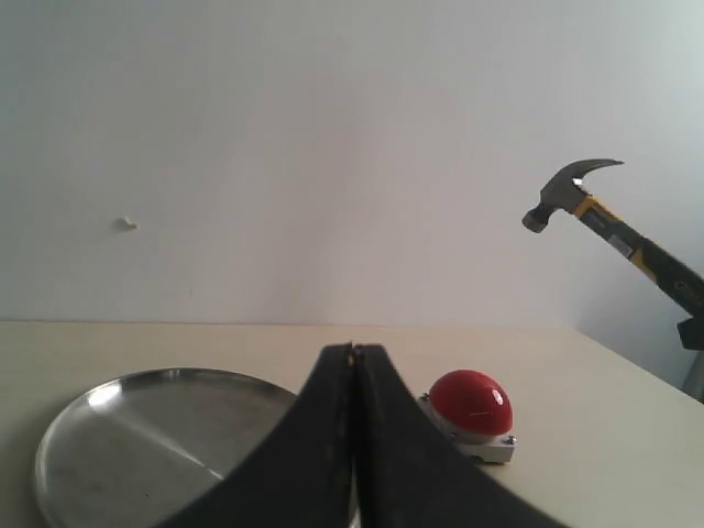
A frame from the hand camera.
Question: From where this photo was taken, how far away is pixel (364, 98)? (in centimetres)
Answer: About 67.8 cm

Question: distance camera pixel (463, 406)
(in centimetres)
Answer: About 56.4 cm

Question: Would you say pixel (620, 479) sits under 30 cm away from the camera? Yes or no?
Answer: No

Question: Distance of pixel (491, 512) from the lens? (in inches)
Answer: About 2.4 in

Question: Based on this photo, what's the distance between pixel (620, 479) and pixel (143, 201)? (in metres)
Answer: About 0.615 m

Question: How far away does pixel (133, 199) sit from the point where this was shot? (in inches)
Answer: About 23.6 in

